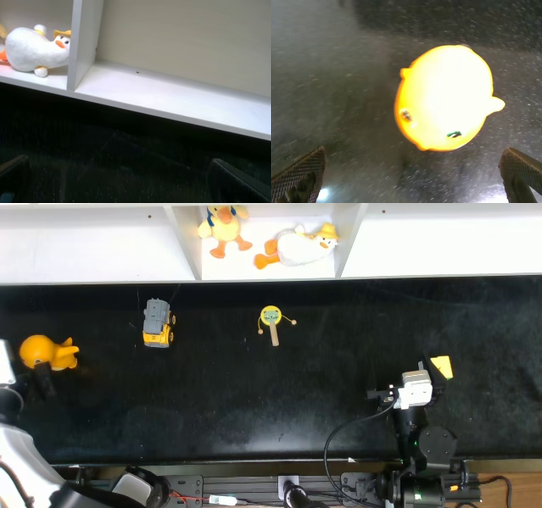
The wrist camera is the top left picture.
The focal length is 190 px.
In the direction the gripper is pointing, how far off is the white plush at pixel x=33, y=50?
23.1 centimeters.
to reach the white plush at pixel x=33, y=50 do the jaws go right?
Nope.
